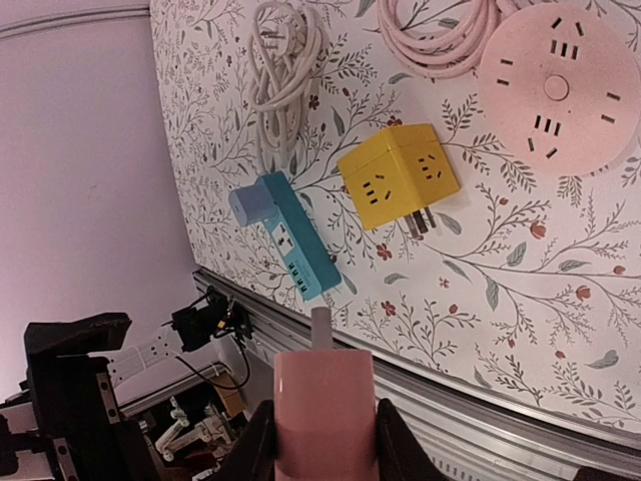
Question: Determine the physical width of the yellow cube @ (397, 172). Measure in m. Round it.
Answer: Probably around 0.08 meters.

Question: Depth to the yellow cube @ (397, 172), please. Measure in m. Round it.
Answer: Roughly 0.22 meters.

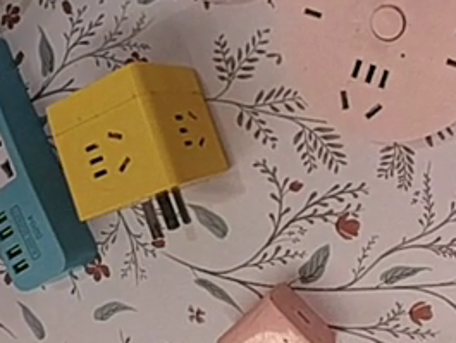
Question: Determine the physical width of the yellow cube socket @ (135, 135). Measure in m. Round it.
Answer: Probably around 0.08 meters.

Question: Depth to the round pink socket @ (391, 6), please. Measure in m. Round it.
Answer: Roughly 0.24 meters.

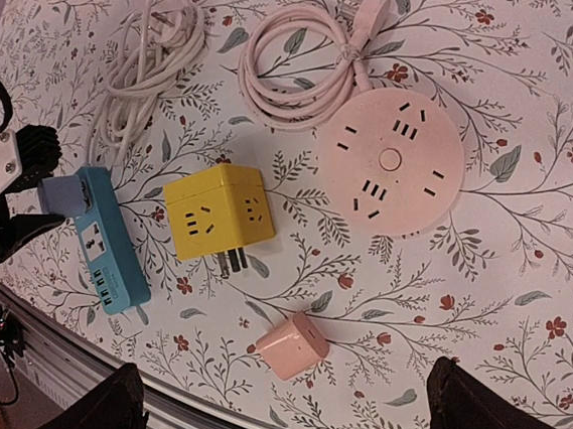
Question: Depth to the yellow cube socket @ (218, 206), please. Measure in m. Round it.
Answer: Roughly 0.23 meters.

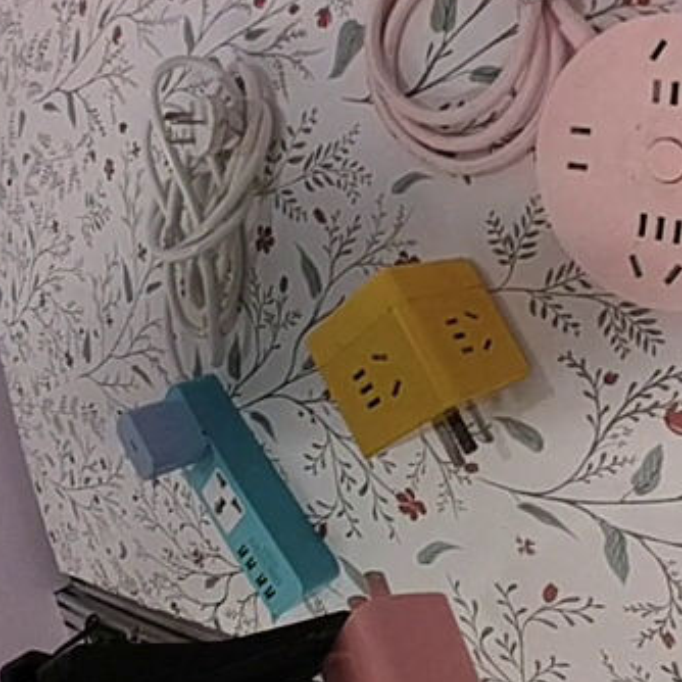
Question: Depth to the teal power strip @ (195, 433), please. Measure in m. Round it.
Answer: Roughly 0.42 meters.

